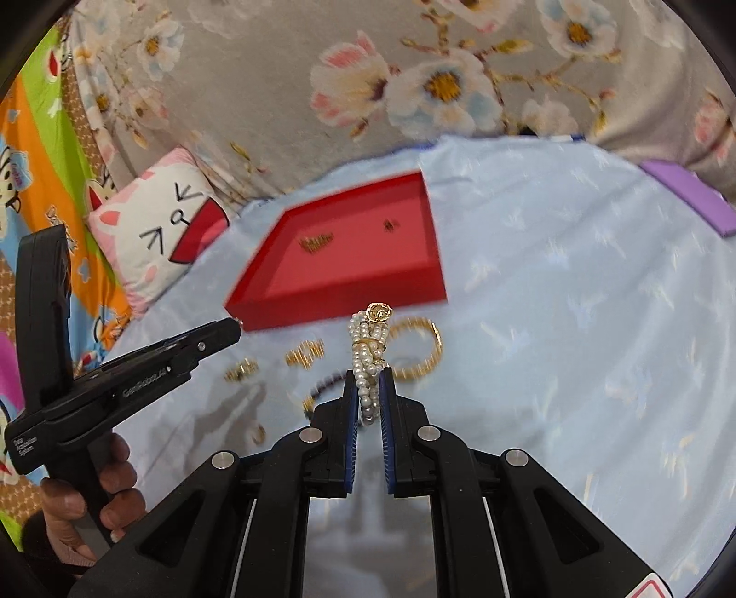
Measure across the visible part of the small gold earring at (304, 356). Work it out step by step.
True size ~ 4.0 cm
Edge pixels: (290, 366), (323, 343)
Size in the image = sqrt((323 - 290)**2 + (366 - 343)**2) = 40 px
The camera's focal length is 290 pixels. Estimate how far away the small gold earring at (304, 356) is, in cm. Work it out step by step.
Depth = focal length * true size / size in the image = 290 * 4.0 / 40 = 29.0 cm
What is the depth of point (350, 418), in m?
0.09
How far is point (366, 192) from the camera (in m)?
0.43
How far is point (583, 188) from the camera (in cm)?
31.3
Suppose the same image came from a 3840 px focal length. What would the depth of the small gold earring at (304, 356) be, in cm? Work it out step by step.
Depth = focal length * true size / size in the image = 3840 * 4.0 / 40 = 384.0 cm
